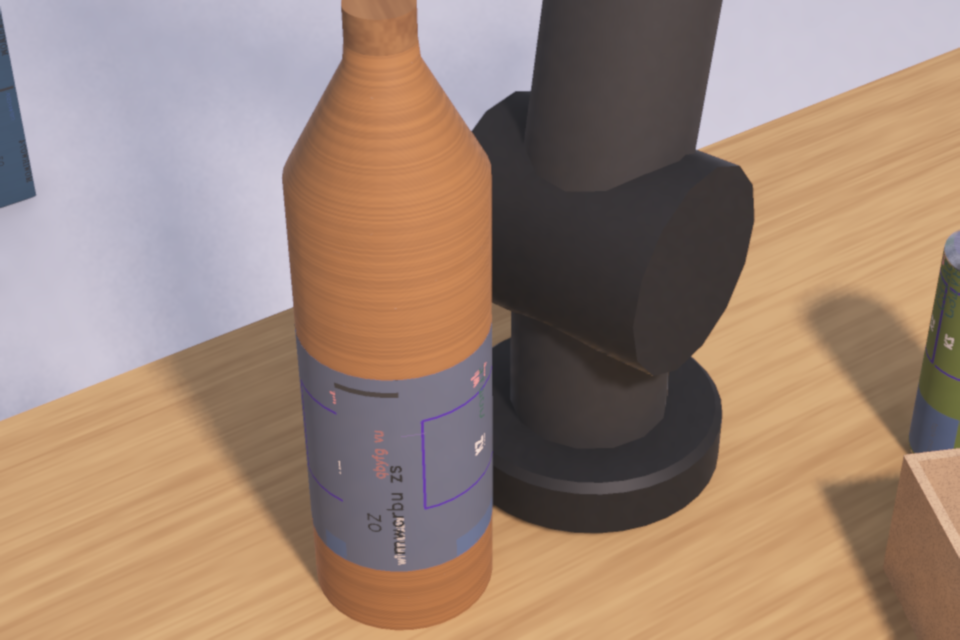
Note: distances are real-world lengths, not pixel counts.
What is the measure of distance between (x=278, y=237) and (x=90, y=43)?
0.629 meters

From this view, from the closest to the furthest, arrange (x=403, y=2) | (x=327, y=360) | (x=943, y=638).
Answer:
1. (x=403, y=2)
2. (x=327, y=360)
3. (x=943, y=638)

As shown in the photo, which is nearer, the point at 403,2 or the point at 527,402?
the point at 403,2

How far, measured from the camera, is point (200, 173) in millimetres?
2394

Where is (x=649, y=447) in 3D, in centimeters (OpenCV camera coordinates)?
(8.6, 6.5, 89.1)

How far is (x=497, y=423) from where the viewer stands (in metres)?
0.907

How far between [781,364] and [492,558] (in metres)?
0.232

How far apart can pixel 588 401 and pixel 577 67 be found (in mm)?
178

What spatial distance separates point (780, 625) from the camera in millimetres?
841

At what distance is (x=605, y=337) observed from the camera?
2.681ft

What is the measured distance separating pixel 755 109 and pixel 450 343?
6.067 feet

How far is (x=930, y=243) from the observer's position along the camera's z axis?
3.595 feet

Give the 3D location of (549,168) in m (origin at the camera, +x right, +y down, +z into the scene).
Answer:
(0.032, -0.070, 0.812)

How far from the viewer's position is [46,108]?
253.6 centimetres

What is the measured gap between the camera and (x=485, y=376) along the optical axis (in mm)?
781

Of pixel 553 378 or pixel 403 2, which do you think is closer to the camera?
pixel 403 2

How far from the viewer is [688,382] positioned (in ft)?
3.060
